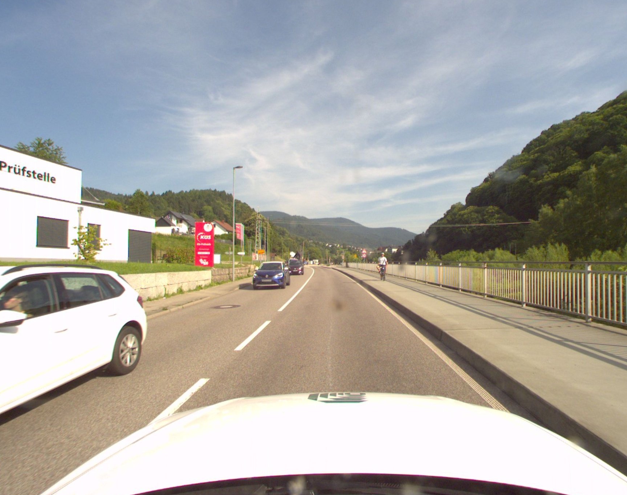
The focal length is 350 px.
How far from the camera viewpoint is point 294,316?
984 cm

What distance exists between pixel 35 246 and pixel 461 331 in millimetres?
19925

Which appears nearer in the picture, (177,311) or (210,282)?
(177,311)

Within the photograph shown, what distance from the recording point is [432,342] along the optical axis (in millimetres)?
6135

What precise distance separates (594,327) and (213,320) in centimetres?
847

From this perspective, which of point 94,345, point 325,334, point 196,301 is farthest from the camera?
point 196,301

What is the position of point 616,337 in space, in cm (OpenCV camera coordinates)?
(478, 141, 528)

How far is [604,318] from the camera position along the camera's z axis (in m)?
6.18

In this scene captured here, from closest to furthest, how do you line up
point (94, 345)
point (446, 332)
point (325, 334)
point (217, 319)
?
point (94, 345), point (446, 332), point (325, 334), point (217, 319)

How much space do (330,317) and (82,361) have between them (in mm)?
6228

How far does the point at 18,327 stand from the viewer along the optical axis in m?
3.43

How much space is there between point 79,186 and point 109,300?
23871 millimetres

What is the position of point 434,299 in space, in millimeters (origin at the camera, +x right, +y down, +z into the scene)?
(3957, 1667, 11221)

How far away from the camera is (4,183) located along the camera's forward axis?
65.3 feet

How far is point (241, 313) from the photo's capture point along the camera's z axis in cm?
1063

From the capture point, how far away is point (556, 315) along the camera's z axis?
7.58 metres

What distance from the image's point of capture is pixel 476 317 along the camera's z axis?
302 inches

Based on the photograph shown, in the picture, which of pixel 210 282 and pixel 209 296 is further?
pixel 210 282

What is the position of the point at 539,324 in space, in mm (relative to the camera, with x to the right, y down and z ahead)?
(4362, 1472, 6560)

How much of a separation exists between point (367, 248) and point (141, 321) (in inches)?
1785

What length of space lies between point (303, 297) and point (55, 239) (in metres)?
13.5

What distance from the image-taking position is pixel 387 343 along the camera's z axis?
20.9ft

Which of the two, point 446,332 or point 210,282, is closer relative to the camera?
point 446,332
